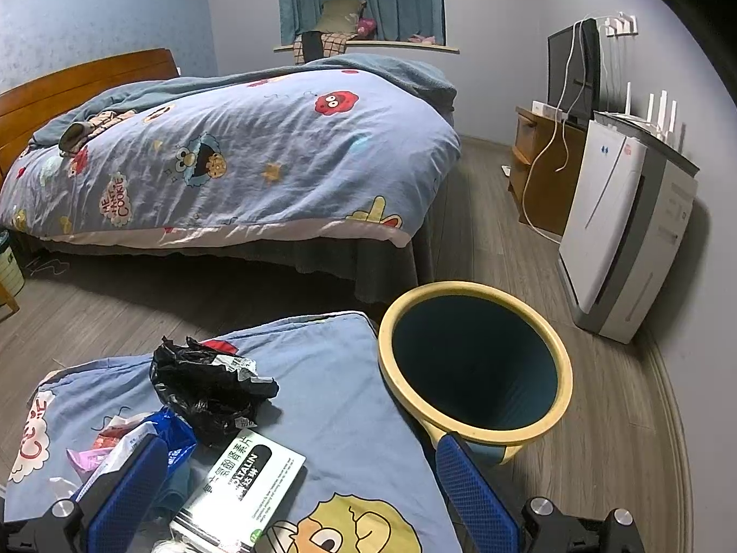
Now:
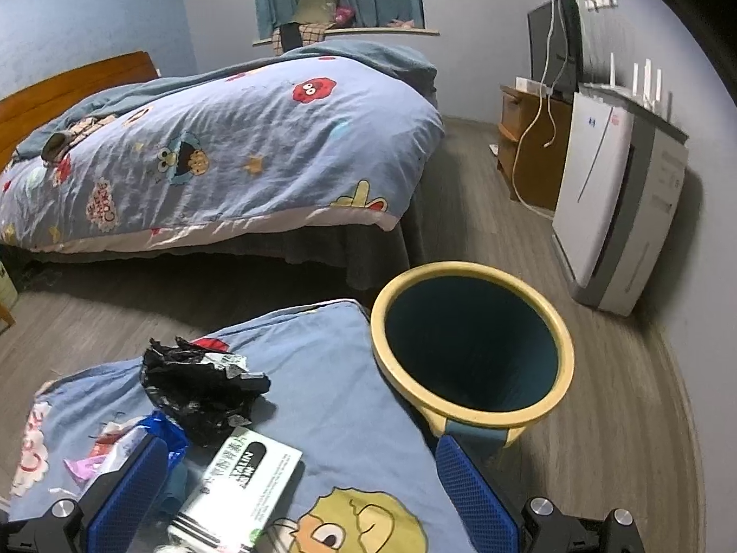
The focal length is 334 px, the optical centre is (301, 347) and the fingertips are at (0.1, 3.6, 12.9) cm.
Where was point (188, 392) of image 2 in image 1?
[195, 392]
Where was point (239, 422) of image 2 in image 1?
[245, 424]
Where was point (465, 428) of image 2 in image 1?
[464, 443]
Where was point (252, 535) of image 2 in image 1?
[253, 535]
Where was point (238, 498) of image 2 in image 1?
[241, 498]
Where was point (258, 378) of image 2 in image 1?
[267, 383]
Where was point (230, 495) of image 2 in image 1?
[233, 496]
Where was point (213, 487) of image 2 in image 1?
[217, 486]
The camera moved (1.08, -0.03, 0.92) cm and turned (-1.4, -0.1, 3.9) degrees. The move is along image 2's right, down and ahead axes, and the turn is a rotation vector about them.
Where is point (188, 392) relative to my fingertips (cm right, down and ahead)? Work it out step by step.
In image 1: (195, 392)
Lens distortion: too large to triangulate
Depth ≈ 32.1 cm
Right of the camera ≈ -11.4 cm
Down from the camera ≈ 4.6 cm
From the fingertips = (right, down, depth) - fingertips = (-11.4, 4.6, 32.1) - (0.1, 3.6, 12.9) = (-11.5, 1.0, 19.2) cm
Would the fingertips close on that exact spot? no
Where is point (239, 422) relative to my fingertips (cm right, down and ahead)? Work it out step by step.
In image 1: (245, 424)
Lens distortion: small
With the camera's turn undone = (245, 424) rotated by (1.4, 0.1, -3.9) degrees = (251, 419)
Parallax in x = 251 - 239 = 12 px
Pixels from centre = 251 - 301 = -50 px
Depth = (focal length × move right - pixels from centre × move ahead) / parallax = (334 × 1.08 - (-50) × 0.92) / 12 = (360.72 - (-46)) / 12 = 406.72 / 12 = 33.9 cm
Right of the camera ≈ -6.5 cm
Down from the camera ≈ 7.8 cm
From the fingertips = (right, down, depth) - fingertips = (-6.5, 7.8, 33.9) - (0.1, 3.6, 12.9) = (-6.6, 4.2, 21.0) cm
Would the fingertips close on that exact spot? no
